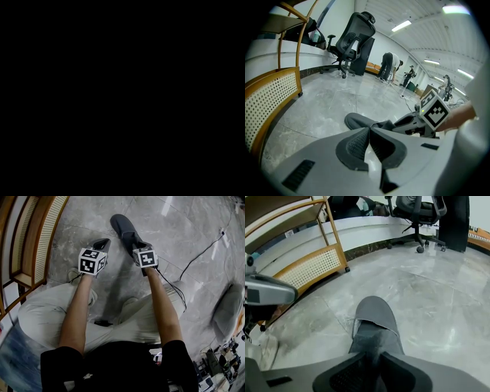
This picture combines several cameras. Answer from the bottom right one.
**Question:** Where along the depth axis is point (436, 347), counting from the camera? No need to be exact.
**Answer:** 137 mm

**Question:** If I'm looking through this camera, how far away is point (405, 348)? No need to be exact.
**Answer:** 156 mm

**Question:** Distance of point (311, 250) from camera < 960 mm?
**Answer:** Yes

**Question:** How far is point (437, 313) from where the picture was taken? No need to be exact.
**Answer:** 206 mm

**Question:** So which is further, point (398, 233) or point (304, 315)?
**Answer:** Point (398, 233)

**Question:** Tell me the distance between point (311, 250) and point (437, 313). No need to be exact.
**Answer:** 877 mm

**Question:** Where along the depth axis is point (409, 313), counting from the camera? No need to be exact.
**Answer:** 231 mm

